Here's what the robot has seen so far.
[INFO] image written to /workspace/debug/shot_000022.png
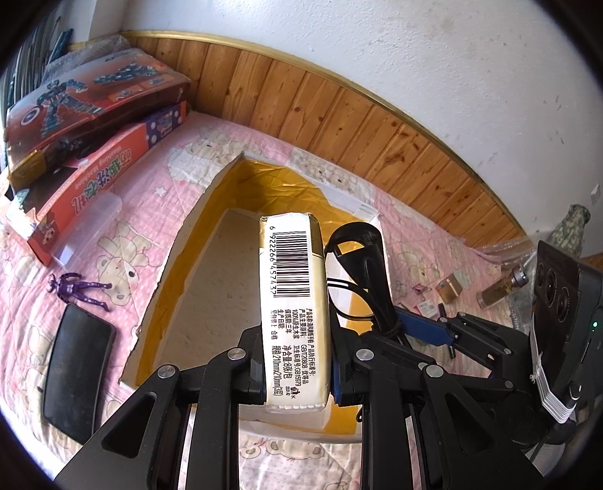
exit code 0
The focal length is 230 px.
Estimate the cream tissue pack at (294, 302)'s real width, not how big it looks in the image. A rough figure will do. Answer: ~23 millimetres
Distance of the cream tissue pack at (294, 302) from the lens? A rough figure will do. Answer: ~78 millimetres
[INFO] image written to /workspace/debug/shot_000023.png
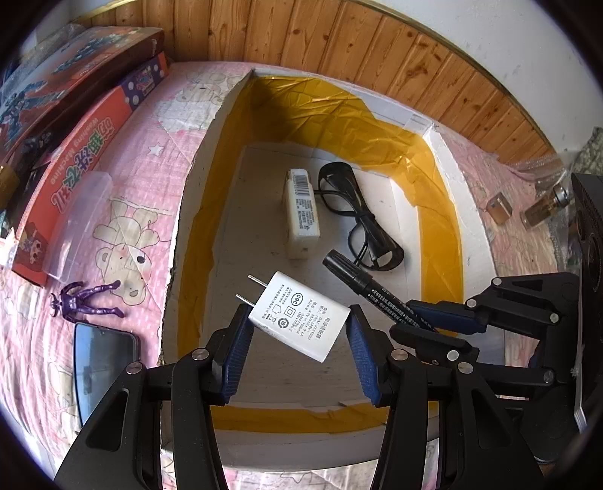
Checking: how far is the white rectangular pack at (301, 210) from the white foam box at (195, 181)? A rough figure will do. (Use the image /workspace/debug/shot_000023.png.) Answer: ~95 millimetres
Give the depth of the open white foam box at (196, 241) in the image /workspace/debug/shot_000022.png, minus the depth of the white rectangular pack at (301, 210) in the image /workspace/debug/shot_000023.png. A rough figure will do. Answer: 60 millimetres
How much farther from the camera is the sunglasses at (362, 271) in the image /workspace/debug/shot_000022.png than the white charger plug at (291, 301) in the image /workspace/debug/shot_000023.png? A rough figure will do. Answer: 35 millimetres
